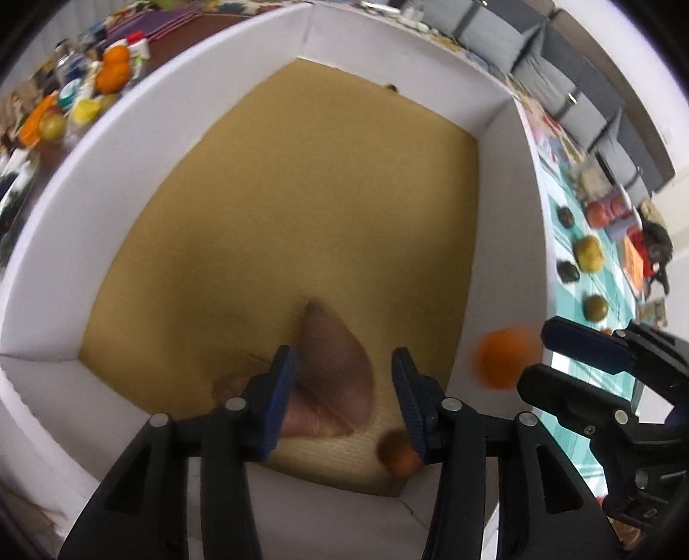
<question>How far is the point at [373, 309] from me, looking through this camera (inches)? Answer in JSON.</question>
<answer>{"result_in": 7.9}</answer>
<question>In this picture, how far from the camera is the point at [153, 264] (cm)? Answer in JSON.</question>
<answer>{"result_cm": 16.6}</answer>
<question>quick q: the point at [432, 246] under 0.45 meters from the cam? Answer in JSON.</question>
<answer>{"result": true}</answer>
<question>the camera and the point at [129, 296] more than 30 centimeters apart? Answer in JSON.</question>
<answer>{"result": false}</answer>
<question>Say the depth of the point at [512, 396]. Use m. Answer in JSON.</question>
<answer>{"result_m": 0.127}</answer>
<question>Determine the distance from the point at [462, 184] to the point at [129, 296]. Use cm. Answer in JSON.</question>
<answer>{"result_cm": 34.8}</answer>
